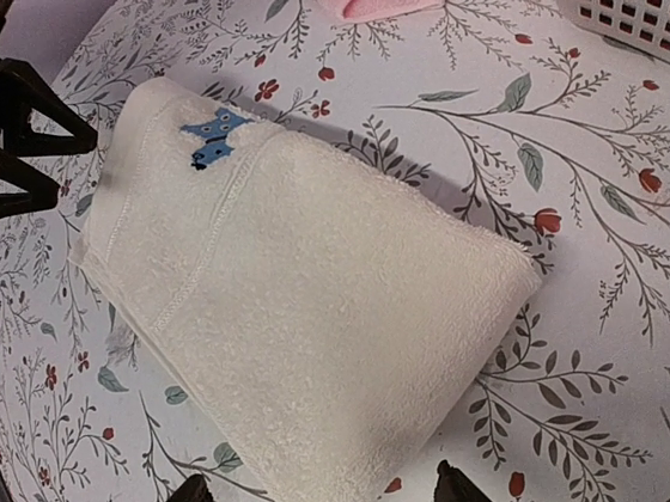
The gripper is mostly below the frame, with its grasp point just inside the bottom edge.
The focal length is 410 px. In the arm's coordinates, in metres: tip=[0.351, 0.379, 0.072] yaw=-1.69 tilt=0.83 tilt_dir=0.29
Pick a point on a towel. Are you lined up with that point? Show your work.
Towel: at (321, 307)
Going straight down, the gripper lands at: (371, 469)
Error right in the image ≈ -0.019 m
Error up in the image ≈ 0.060 m
Image right, in the arm's axes = (cos(yaw), sin(yaw)) = (cos(-1.69), sin(-1.69)) = (-0.119, -0.993)
Image up, in the arm's axes = (-sin(yaw), cos(yaw)) = (0.993, -0.119)
Move = error right · image right + error up · image up = -0.019 · (-0.119, -0.993) + 0.060 · (0.993, -0.119) = (0.062, 0.012) m
New position = tip + move = (0.351, 0.379) + (0.062, 0.012) = (0.413, 0.391) m
Distance to move = √(0.062² + 0.012²) = 0.063 m
Lined up (within 0.02 m)? 0.063 ≥ 0.02, so no
